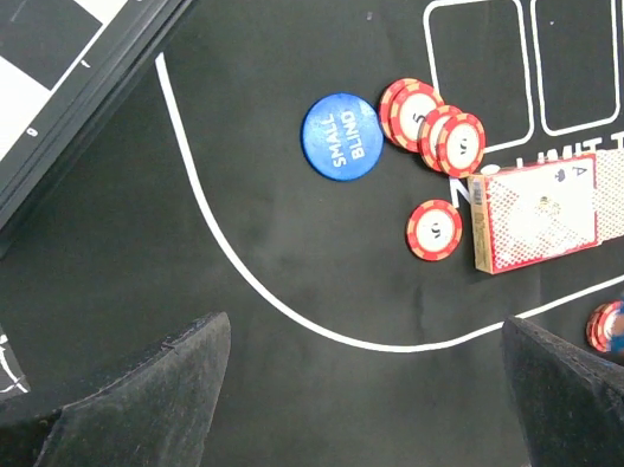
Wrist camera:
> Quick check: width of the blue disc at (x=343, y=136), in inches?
~1.9in
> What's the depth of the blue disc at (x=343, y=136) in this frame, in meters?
~0.268m
